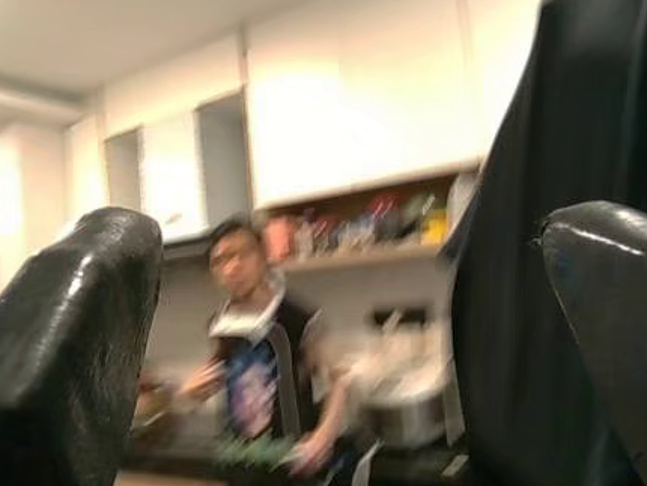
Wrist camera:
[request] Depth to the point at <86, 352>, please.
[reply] 2.6 inches
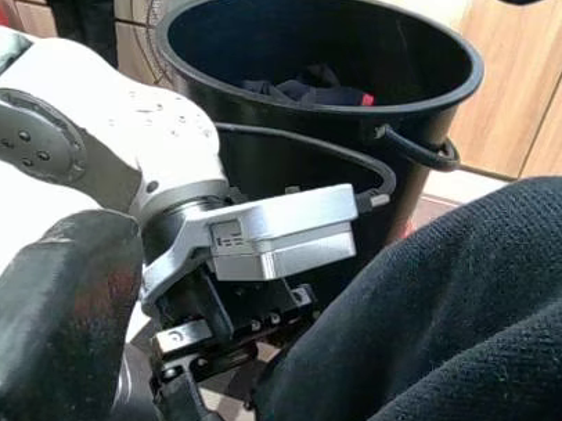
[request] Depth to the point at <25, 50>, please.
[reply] 9.4 inches
